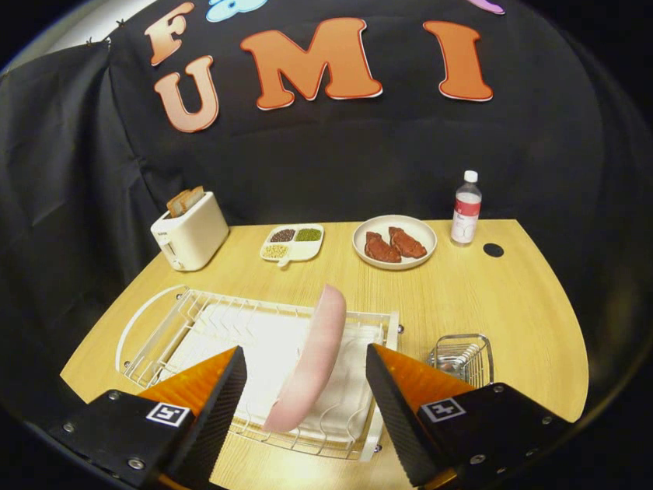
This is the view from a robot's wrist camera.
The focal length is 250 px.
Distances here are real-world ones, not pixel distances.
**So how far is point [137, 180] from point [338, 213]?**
Approximately 82.3 centimeters.

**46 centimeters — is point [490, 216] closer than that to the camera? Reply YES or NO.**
NO

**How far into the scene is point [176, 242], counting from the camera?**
About 53.5 centimeters from the camera.

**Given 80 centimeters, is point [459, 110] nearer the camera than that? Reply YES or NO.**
YES

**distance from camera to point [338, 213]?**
Roughly 79.5 centimeters.

